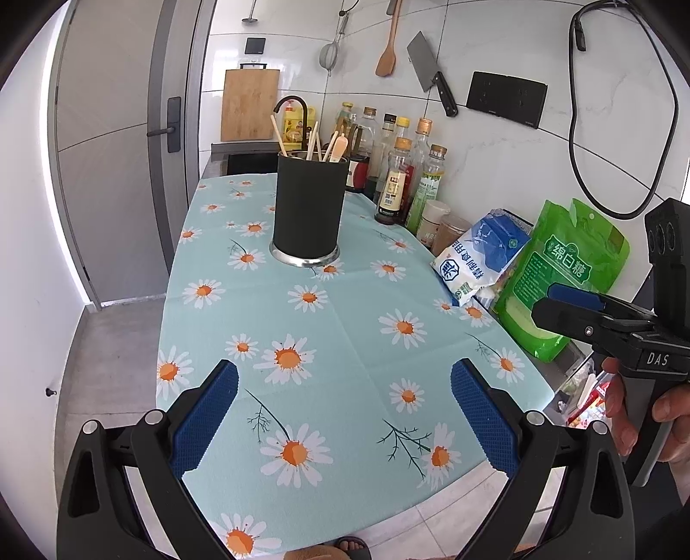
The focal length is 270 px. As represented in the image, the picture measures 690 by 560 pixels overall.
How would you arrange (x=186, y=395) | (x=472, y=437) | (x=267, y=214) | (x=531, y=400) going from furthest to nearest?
(x=267, y=214) → (x=531, y=400) → (x=472, y=437) → (x=186, y=395)

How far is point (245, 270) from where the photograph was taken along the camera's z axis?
37.8cm

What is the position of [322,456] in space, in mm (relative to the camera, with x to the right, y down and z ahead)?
(-21, 145, 196)

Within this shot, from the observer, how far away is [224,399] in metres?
0.09

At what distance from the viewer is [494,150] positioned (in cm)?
38.6

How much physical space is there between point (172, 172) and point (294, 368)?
127.5 cm

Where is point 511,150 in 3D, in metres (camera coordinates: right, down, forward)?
(0.288, -0.242, 0.355)

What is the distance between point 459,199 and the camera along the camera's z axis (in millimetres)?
496

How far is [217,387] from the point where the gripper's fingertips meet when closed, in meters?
0.07

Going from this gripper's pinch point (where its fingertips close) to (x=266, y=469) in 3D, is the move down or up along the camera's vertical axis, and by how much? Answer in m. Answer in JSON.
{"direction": "down", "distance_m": 0.116}

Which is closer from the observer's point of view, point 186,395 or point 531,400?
point 186,395

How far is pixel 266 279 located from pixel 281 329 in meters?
0.10

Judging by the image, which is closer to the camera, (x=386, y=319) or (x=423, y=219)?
(x=386, y=319)

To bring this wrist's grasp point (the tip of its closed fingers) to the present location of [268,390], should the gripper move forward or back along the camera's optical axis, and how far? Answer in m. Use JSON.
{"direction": "forward", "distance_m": 0.109}

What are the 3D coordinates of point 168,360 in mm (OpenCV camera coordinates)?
(-194, 79, 235)

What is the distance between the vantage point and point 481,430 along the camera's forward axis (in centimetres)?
7.8

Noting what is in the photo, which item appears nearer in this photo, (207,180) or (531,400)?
(531,400)

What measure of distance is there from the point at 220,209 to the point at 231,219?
70mm

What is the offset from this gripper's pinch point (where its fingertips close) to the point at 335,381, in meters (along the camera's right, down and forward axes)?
(-0.011, 0.060, 0.130)

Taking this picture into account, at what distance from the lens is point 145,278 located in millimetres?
1276

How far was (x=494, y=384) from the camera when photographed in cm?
28.1

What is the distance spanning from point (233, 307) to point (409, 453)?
26.3 centimetres

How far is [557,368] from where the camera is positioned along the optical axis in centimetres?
30.7

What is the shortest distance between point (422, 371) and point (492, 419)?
0.22 m

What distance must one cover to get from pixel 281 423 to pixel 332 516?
0.10m

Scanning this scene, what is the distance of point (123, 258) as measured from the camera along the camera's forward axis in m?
1.13

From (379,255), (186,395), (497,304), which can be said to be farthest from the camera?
(379,255)
